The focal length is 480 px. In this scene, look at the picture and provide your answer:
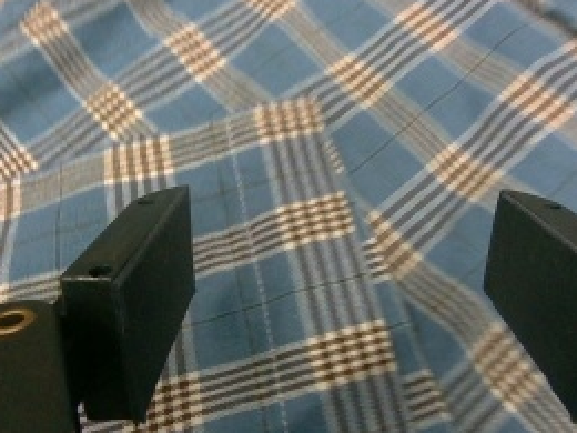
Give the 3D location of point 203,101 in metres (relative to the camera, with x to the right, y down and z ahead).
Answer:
(-0.027, -0.036, 0.151)

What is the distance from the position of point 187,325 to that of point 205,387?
1.6 centimetres

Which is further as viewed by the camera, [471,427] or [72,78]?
[72,78]

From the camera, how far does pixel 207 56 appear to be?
0.158m

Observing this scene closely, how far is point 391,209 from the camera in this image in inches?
5.27

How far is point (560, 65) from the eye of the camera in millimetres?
150

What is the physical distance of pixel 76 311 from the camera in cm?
6.8

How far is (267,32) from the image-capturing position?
160 millimetres

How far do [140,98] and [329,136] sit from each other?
6.2 centimetres

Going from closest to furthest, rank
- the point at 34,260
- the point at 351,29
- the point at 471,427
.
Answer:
1. the point at 471,427
2. the point at 34,260
3. the point at 351,29

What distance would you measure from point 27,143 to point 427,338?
0.426 feet

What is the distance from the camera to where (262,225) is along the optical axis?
132 millimetres

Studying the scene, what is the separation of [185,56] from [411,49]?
0.074 meters

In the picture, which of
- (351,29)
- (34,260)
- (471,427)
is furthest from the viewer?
(351,29)

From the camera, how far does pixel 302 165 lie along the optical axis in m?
0.138

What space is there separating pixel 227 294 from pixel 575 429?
84 mm

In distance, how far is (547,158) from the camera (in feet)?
0.452

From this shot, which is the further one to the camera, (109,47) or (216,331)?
(109,47)

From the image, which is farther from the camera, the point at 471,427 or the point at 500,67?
the point at 500,67

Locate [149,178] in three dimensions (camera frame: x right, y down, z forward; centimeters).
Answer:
(-4.1, -1.1, 14.2)

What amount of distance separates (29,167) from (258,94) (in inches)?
2.85

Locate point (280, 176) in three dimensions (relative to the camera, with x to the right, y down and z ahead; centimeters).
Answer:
(-0.2, -1.1, 13.7)

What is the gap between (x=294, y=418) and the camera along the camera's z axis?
0.113 m
